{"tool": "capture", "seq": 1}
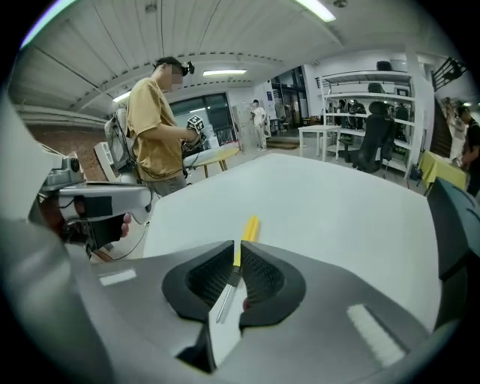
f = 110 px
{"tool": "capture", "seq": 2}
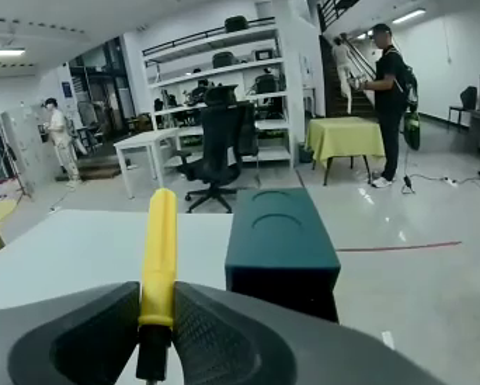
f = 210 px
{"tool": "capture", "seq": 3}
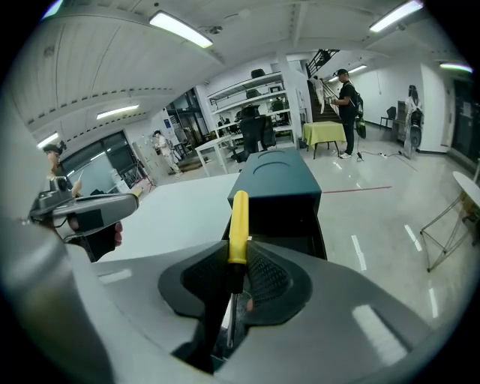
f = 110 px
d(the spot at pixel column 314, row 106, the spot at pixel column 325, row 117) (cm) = 67.1
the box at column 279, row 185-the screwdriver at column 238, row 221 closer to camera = screwdriver
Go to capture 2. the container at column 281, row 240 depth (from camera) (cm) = 33.0
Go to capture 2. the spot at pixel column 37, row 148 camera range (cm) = 296.2
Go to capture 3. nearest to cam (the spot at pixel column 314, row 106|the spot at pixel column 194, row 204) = spot at pixel column 194, row 204
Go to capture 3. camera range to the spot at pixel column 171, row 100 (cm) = 317.8
